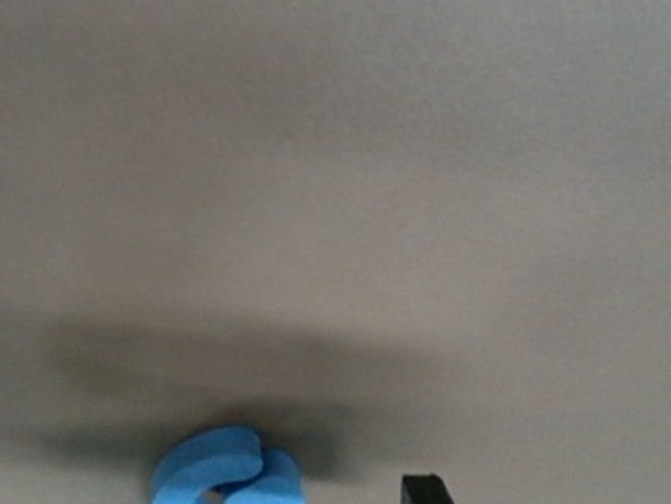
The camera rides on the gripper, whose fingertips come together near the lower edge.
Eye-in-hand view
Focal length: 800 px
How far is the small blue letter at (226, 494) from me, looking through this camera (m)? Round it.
approx. 0.17 metres
